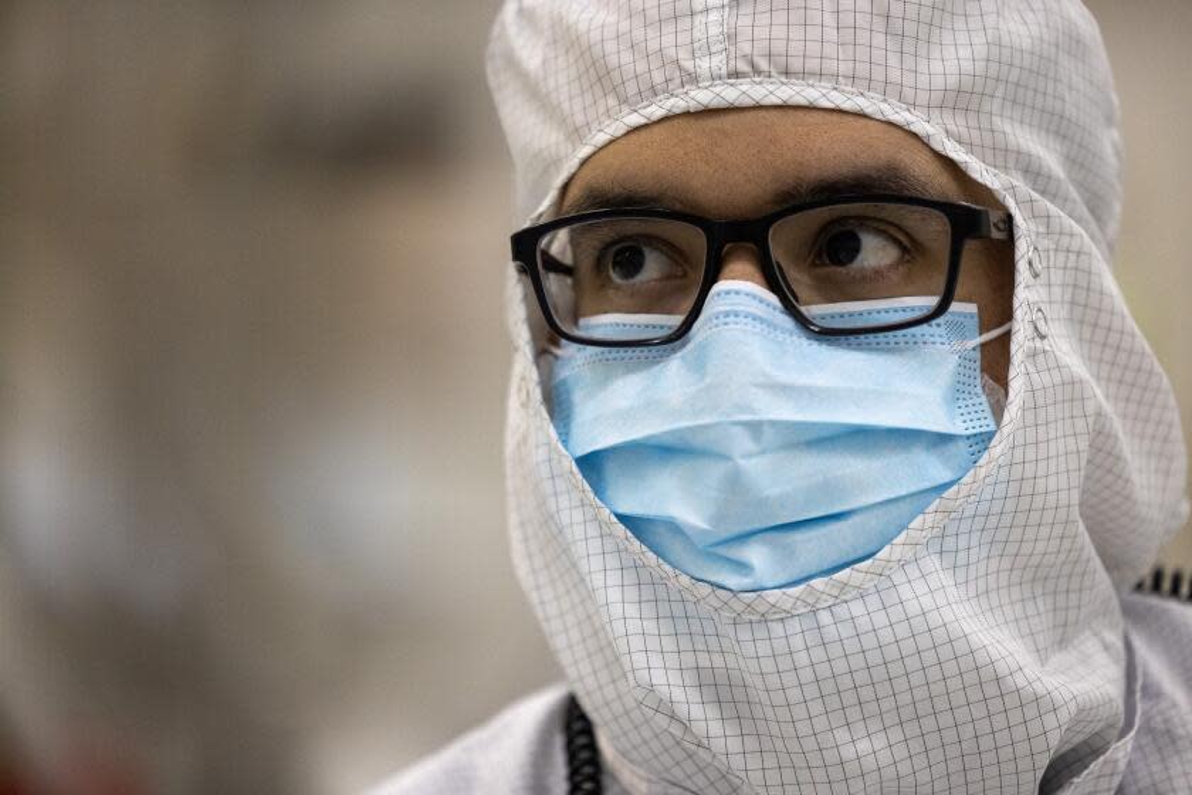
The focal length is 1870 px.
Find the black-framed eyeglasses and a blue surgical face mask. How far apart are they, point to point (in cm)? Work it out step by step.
Black-framed eyeglasses: at (791, 246), depth ≈ 55.8 cm
Blue surgical face mask: at (774, 435), depth ≈ 53.0 cm
Gap in the image plane ≈ 5.6 cm
Depth gap = 55.8 − 53.0 = 2.8 cm
Total distance = √(gap in the image plane² + depth gap²) = √(5.6² + 2.8²) = 6.3 cm
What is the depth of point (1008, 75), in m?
0.560
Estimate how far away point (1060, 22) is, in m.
0.573
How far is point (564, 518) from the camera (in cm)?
55.8
